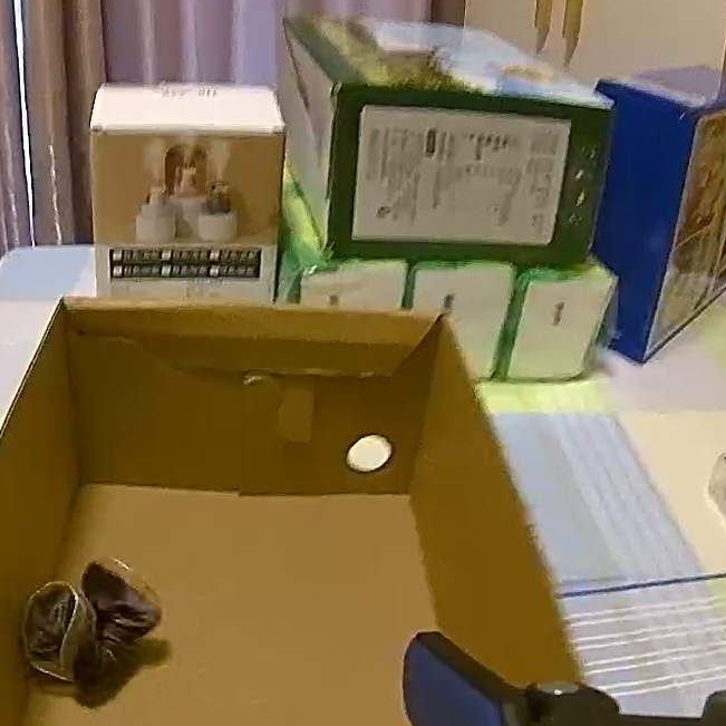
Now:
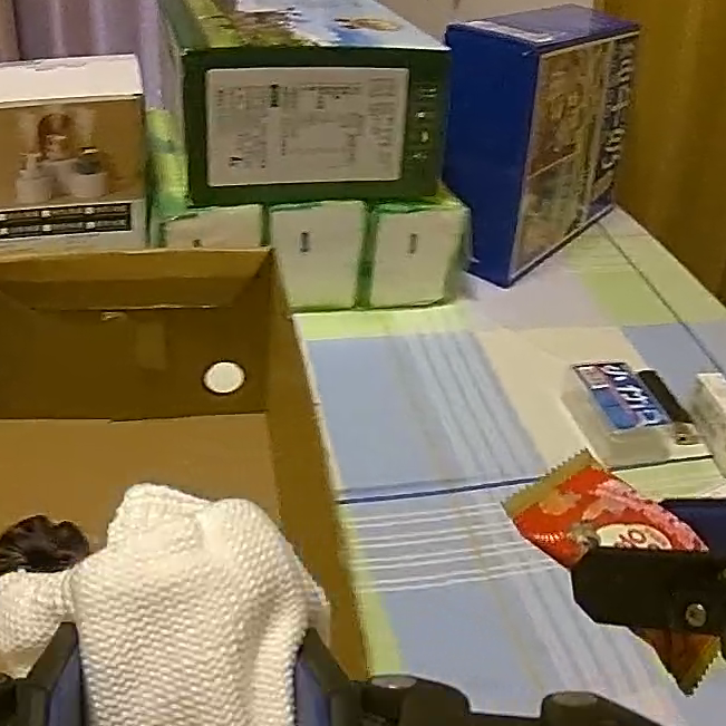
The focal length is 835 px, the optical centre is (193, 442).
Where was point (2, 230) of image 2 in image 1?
[116, 269]
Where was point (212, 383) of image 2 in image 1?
[355, 459]
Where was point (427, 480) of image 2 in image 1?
[584, 577]
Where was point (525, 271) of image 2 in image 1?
[659, 348]
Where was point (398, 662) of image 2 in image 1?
out of view
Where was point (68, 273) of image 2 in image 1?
[211, 327]
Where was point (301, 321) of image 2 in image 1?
hidden
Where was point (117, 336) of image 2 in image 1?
[259, 401]
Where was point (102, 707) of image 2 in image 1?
out of view
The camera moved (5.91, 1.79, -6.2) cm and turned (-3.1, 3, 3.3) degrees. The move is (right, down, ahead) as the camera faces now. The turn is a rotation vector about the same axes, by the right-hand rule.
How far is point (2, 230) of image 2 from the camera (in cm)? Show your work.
Same point in image 1: (116, 269)
Lens distortion: too large to triangulate
Estimated depth ≈ 64.8 cm
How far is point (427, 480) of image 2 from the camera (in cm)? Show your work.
Same point in image 1: (584, 577)
Lens distortion: too large to triangulate
Estimated depth ≈ 53.4 cm
